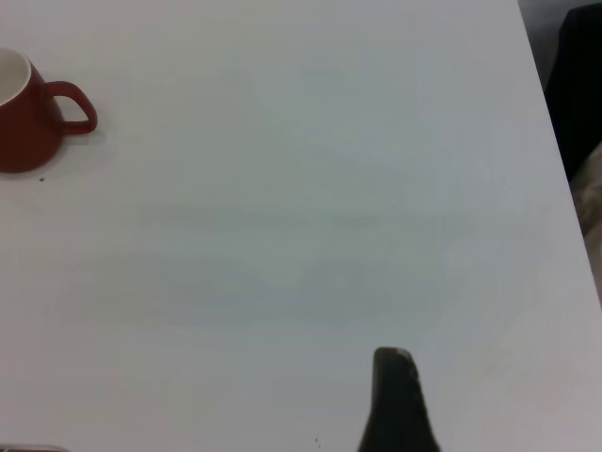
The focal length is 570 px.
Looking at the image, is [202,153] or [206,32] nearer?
[202,153]

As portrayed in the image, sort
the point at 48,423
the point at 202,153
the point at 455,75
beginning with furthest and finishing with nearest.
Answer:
the point at 455,75 > the point at 202,153 > the point at 48,423

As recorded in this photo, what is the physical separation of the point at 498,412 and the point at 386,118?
11.96 inches

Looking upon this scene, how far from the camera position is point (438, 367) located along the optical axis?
47.0cm

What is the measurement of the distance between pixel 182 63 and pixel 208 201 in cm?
18.0

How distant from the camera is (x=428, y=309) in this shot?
1.623 ft

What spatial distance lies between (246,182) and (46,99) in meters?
0.190

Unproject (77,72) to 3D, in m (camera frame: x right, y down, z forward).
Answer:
(-0.232, -0.169, 0.615)

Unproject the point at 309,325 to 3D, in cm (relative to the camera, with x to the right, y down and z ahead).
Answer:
(1.2, 8.0, 48.5)

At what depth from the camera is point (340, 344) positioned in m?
0.478

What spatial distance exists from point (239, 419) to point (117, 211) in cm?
22.3

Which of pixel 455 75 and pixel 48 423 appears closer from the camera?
pixel 48 423

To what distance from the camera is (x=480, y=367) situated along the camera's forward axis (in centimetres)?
47.1

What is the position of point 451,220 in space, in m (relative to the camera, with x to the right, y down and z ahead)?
(0.146, -0.009, 0.538)

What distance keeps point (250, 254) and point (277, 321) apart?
0.068m

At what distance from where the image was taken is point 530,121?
599 mm

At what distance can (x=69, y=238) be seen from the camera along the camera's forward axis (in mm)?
519

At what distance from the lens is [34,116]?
0.495m

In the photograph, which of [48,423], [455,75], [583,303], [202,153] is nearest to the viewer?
[48,423]

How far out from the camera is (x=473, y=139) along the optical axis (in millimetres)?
585

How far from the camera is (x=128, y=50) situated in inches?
24.87

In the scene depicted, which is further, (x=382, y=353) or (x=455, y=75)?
(x=455, y=75)

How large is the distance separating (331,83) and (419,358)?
307mm
